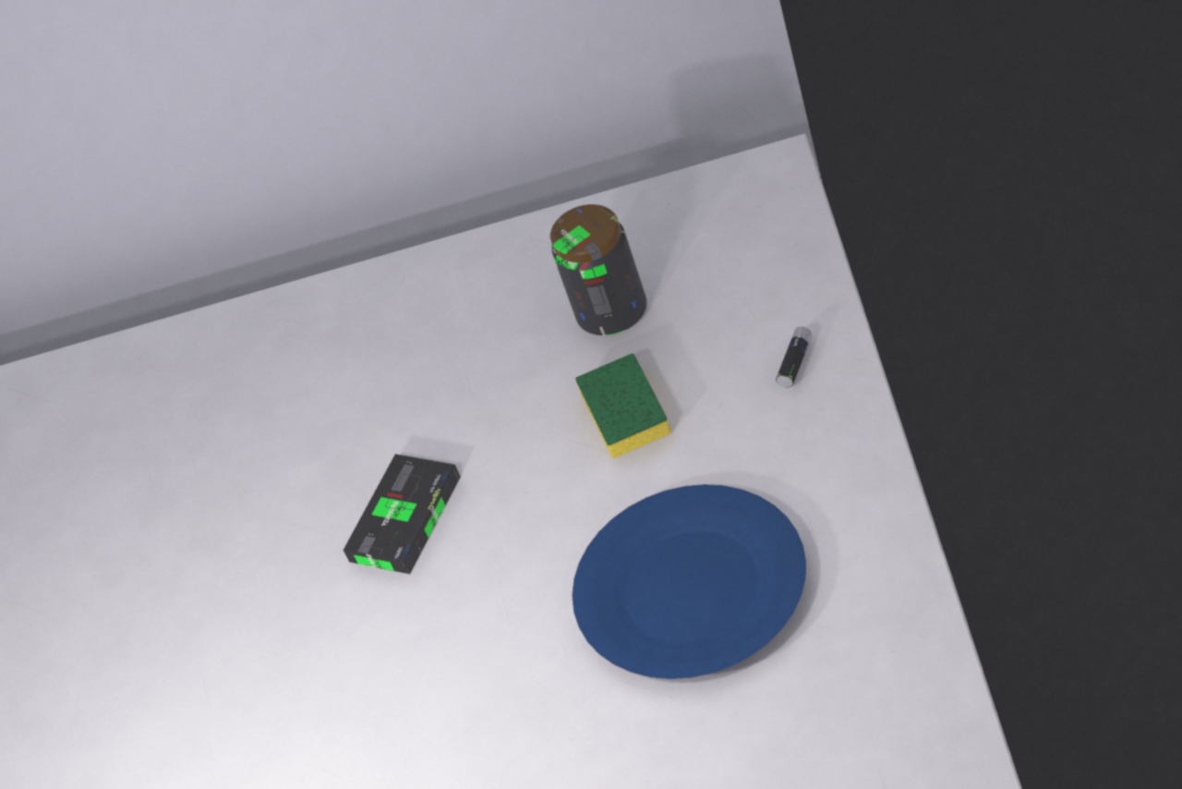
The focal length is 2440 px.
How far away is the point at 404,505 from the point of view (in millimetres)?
2387

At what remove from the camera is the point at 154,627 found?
239.0cm

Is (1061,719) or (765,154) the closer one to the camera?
(765,154)

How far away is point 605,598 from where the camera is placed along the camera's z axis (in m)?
2.269

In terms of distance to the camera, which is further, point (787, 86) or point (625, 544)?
point (787, 86)

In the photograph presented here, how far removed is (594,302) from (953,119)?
53.15 inches

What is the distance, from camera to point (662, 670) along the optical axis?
7.200 ft

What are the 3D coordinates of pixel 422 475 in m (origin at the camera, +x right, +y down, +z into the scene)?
(-0.166, 0.080, 2.407)

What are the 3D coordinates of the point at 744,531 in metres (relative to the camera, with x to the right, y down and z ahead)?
(0.144, 0.128, 2.283)

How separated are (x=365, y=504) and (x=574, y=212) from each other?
36.0cm

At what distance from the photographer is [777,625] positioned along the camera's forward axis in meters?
2.196

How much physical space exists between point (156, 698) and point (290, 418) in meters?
0.350

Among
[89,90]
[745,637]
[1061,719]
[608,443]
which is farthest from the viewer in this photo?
[1061,719]

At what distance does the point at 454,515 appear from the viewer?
94.17 inches

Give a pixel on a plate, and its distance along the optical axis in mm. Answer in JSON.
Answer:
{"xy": [689, 581], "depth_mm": 2266}

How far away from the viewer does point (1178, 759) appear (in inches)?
112.78

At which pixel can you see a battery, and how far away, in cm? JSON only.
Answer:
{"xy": [793, 357], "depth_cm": 239.8}

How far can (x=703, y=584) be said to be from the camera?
2.260 metres

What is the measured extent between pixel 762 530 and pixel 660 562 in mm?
100
